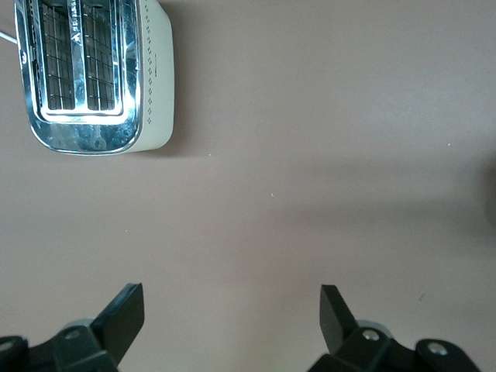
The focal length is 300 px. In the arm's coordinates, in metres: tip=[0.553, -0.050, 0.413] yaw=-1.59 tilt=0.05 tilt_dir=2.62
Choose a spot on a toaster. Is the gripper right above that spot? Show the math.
Toaster: pixel (97, 57)
Where the gripper would land: (250, 193)
Gap right in the picture ≈ -0.200 m
Gap up in the picture ≈ 0.210 m
Picture right, in the arm's axes = (cos(yaw), sin(yaw)) = (cos(-1.59), sin(-1.59)) = (-0.019, -1.000)
Picture up, in the arm's axes = (-sin(yaw), cos(yaw)) = (1.000, -0.019)
Move = gap right * picture right + gap up * picture up = -0.200 * (-0.019, -1.000) + 0.210 * (1.000, -0.019) = (0.214, 0.196) m
Goal = tip + move = (0.553, -0.050) + (0.214, 0.196) = (0.767, 0.146) m
Length of the move = sqrt(0.214^2 + 0.196^2) = 0.290 m
Lined up (within 0.02 m)? 0.290 >= 0.02, so no
